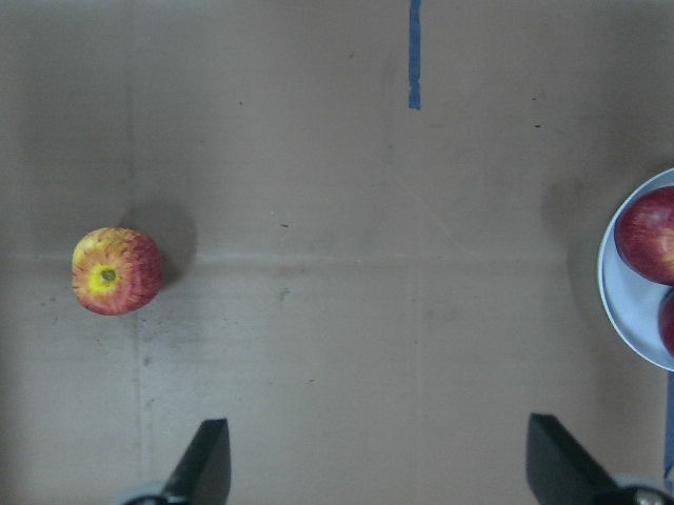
Operator: With a left-right mirroring error, which side of the gripper would the yellow-streaked apple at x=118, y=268 show up on in the camera image, right or left?
Robot: right
Operator: If the arm jogs its gripper a bit to the right in the camera image, does that move it away from or toward the yellow-streaked apple?
Robot: away from
